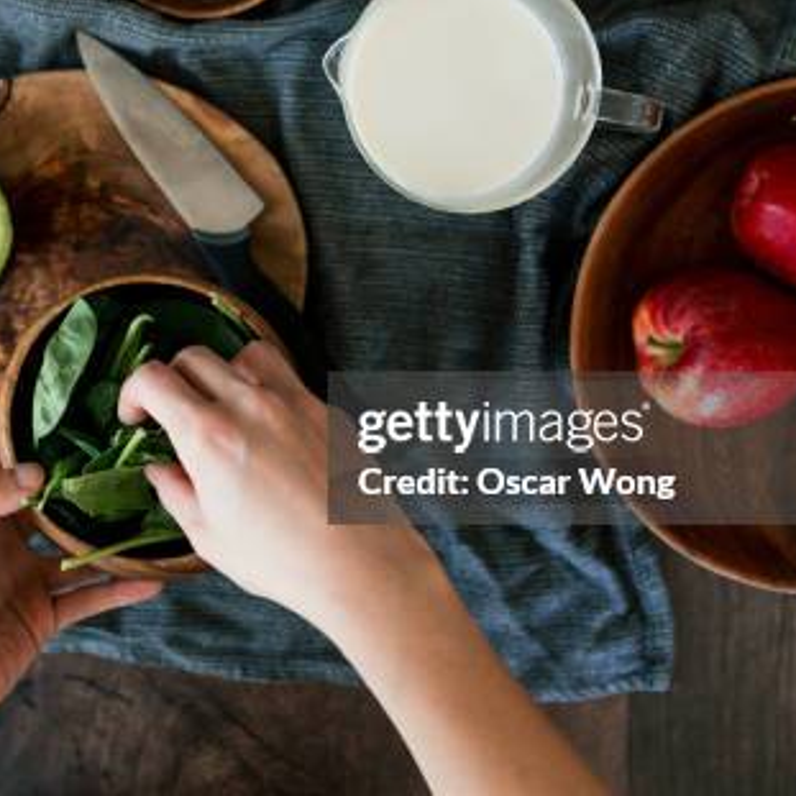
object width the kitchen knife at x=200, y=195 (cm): 3.2
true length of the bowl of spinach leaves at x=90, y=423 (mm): 130
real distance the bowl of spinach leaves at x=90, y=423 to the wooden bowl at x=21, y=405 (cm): 3.1
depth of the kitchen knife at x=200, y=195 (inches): 38.6
